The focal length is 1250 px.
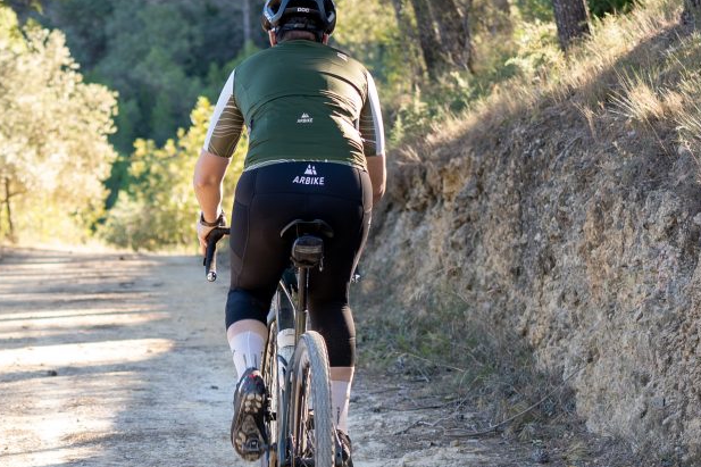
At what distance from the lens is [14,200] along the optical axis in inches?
1661

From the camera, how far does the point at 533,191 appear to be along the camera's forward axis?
29.3 ft

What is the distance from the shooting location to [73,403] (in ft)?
28.2

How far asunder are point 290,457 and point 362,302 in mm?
7271

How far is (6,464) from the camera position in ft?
22.6

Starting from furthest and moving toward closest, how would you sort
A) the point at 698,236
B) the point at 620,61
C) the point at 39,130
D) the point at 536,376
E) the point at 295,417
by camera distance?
the point at 39,130, the point at 620,61, the point at 536,376, the point at 698,236, the point at 295,417

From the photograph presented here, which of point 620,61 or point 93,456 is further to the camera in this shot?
point 620,61

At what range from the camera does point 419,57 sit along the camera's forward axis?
18036 millimetres

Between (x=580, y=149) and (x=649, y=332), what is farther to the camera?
(x=580, y=149)

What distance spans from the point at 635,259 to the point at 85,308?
358 inches

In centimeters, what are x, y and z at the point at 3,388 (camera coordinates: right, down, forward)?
(-261, 116, 923)

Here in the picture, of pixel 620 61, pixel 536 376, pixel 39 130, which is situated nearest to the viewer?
pixel 536 376

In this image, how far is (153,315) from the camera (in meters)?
13.8

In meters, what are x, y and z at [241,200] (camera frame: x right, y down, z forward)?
(-0.45, -0.14, 5.14)

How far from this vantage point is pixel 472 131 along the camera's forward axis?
10.9 m

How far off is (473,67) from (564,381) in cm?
851

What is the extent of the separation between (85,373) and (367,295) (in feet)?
11.0

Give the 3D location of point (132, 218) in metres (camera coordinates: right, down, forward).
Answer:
(-9.08, -0.62, 51.45)

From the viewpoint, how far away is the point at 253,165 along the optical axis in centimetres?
508

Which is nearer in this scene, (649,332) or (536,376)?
(649,332)

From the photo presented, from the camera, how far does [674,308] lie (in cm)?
638

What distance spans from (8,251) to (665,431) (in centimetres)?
2304

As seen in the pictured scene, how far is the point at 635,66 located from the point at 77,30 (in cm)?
6843
